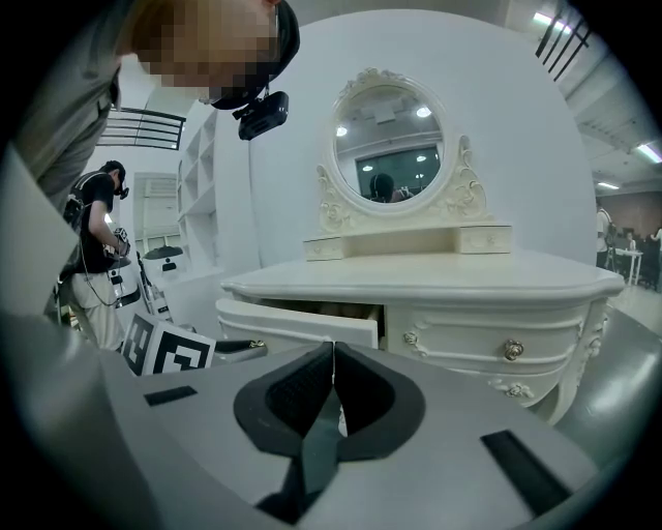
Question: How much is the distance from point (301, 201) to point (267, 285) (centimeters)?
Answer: My estimate is 55.7 centimetres.

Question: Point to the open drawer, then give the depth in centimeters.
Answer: (301, 322), 22.4 centimetres

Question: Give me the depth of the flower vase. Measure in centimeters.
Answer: I'd need a view that shows the flower vase, and this one doesn't.

